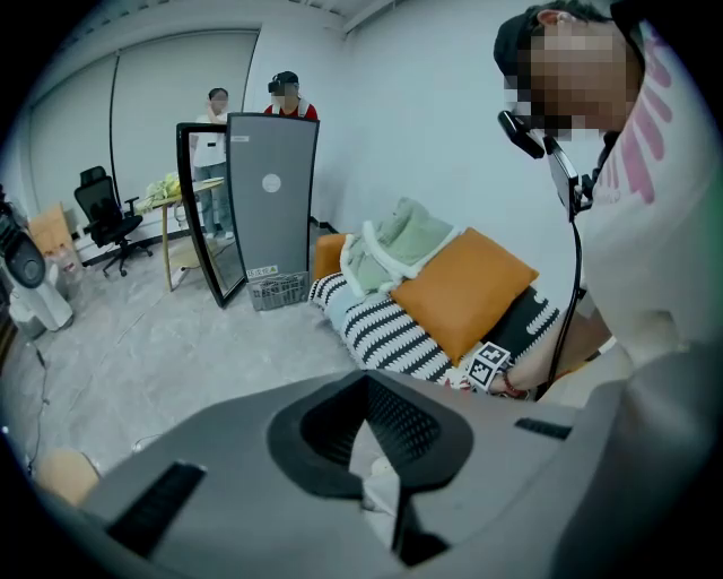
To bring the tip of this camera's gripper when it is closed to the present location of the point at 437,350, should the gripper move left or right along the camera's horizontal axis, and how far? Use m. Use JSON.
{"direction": "right", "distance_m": 0.266}

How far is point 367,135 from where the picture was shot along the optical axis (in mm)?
1002

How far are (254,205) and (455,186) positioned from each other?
88.9cm

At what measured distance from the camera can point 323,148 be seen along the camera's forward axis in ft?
4.301

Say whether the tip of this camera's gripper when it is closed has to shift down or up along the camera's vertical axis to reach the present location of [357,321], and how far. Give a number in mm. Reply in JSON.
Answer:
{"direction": "down", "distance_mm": 68}

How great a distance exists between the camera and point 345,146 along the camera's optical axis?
1235 millimetres

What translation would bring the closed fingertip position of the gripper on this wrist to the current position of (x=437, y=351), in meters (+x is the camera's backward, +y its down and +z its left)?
(-0.412, 0.161, -0.264)

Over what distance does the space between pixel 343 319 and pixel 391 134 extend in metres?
1.140

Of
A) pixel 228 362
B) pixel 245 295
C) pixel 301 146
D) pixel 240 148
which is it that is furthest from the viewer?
pixel 245 295

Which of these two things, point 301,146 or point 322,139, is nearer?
point 301,146

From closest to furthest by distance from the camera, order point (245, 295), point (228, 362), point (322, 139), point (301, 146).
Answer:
point (301, 146), point (228, 362), point (245, 295), point (322, 139)

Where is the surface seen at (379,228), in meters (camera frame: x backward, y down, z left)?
(-0.672, -0.237, -0.092)

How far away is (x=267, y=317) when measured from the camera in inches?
34.58

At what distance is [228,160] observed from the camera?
0.422 m

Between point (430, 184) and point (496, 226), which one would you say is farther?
point (430, 184)

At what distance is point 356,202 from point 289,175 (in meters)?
0.851

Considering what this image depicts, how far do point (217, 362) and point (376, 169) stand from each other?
148.2cm

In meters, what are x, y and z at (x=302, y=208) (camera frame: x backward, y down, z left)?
(-0.689, -0.342, 0.236)

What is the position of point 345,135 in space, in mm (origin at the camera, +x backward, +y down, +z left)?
(-1189, -1315, 97)

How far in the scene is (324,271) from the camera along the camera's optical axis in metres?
0.753

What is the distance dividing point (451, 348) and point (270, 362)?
0.757 meters

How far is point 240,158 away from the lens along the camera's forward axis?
0.440 metres

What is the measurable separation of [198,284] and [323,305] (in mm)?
940

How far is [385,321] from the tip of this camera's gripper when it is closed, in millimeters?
499

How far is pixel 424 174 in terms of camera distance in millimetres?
789

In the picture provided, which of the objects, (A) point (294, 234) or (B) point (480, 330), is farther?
(A) point (294, 234)

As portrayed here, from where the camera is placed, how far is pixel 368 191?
1.177 metres
